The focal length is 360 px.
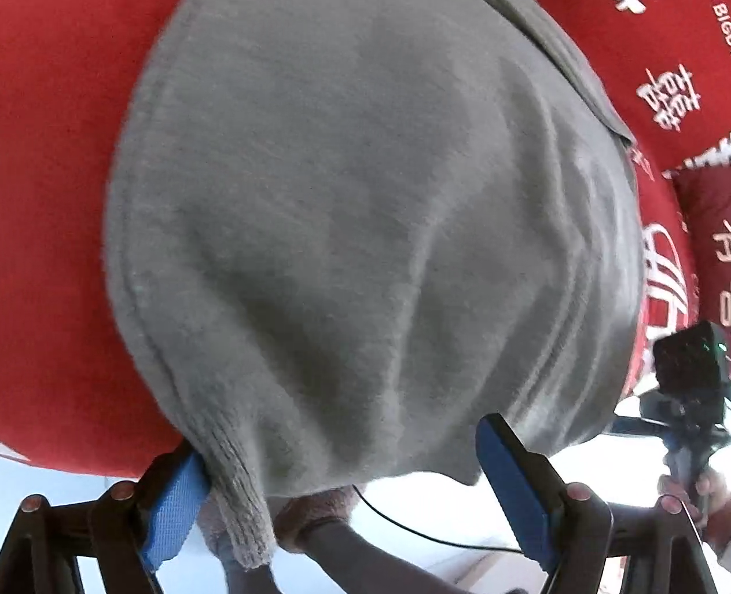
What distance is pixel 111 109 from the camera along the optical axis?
10.0cm

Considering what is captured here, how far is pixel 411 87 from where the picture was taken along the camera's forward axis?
13.8cm

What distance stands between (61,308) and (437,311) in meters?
0.155

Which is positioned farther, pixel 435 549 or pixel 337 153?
pixel 435 549

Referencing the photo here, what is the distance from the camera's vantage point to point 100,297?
0.107 m

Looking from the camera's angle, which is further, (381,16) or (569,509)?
(381,16)

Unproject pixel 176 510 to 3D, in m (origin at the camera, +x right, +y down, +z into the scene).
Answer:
(-0.048, 0.054, 0.070)

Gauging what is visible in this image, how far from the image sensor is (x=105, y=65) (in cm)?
9.3

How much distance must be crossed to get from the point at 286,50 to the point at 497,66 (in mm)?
141

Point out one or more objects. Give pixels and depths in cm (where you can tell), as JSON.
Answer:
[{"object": "grey knitted garment", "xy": [360, 225], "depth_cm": 12.8}, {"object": "red cushion", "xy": [730, 266]}]

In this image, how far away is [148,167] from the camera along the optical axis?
95 mm

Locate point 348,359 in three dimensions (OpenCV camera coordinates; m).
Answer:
(-0.006, 0.023, 0.129)

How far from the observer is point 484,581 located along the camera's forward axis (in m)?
0.909

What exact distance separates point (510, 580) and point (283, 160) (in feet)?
4.612

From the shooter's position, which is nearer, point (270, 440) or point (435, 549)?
point (270, 440)

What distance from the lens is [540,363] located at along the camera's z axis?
0.184 meters

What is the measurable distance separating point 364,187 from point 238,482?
0.363 ft

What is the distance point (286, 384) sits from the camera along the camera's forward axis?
0.397ft
